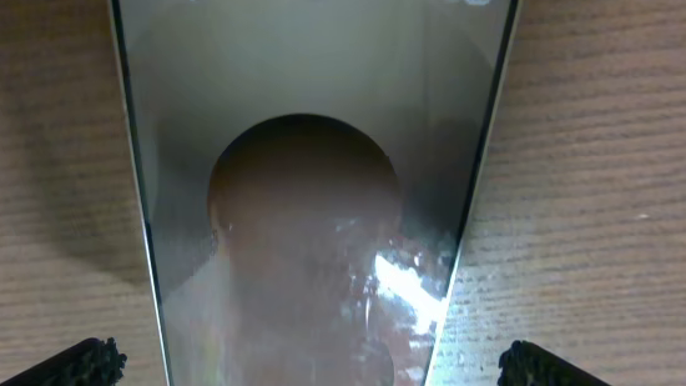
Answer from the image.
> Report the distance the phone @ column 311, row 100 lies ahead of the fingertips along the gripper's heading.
0.6 in
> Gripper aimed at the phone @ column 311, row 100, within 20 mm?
No
